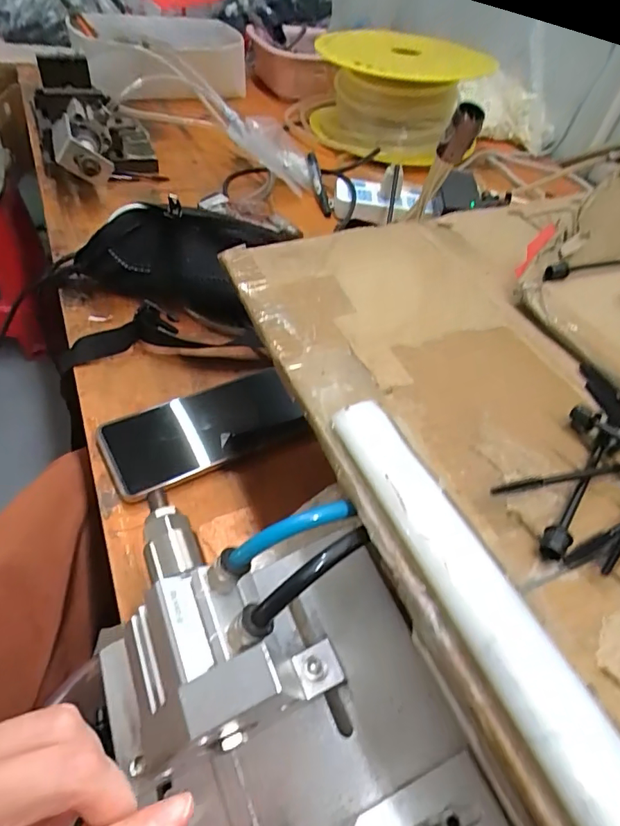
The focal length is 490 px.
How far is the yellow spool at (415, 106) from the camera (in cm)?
80.0
